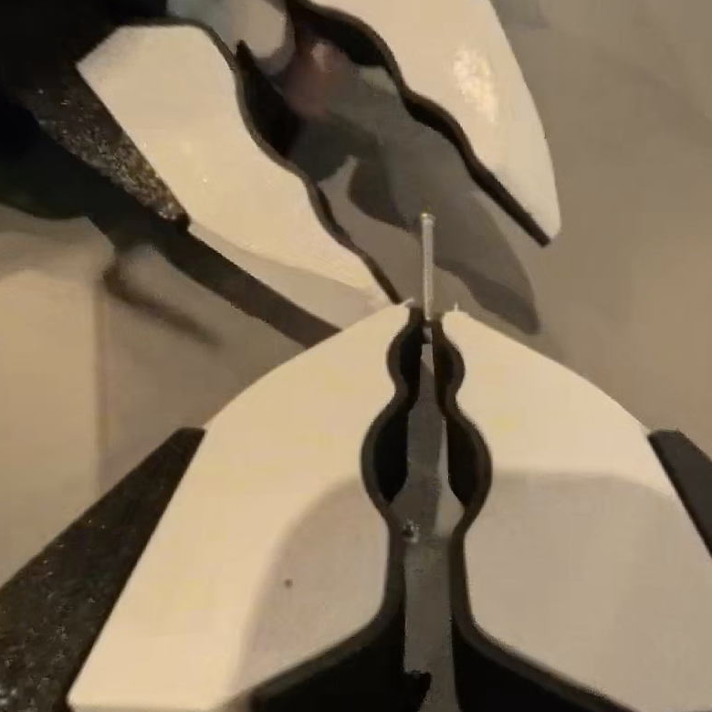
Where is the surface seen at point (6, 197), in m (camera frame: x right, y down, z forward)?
(-0.105, -0.048, 0.239)

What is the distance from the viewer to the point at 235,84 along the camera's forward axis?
0.514 ft

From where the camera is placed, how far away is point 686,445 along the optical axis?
0.288ft

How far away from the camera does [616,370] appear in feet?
0.679

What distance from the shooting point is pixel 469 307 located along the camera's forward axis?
0.219m

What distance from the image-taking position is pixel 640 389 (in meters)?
0.202

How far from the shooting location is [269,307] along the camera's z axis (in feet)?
0.709

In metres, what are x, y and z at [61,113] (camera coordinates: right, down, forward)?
(-0.060, -0.051, 0.163)

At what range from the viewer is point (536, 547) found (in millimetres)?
76

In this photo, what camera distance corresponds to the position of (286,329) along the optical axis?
0.694ft

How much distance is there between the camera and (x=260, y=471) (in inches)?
3.52
